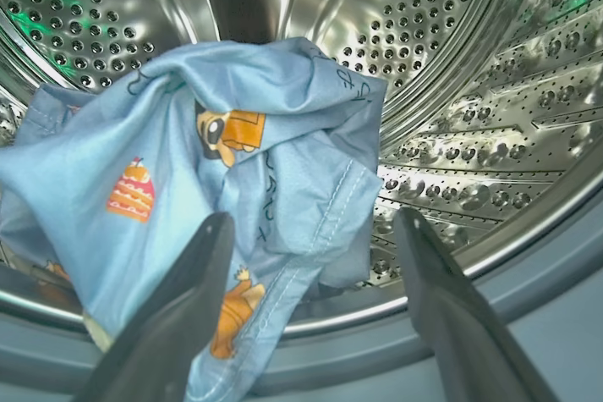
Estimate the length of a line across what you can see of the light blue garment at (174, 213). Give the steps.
True size ≈ 11.5 cm
Edges: (83, 305), (329, 57)
Size in the image = √((329 − 83)² + (305 − 57)²) = 349 px
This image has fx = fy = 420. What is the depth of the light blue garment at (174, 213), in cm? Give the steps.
Distance from the camera = focal length × true size / size in the image = 420 × 11.5 / 349 = 13.8 cm
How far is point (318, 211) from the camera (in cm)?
15.5
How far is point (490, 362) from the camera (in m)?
0.06
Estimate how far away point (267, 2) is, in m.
0.36
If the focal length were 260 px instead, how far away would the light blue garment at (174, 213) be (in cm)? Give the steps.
Distance from the camera = focal length × true size / size in the image = 260 × 11.5 / 349 = 8.6 cm
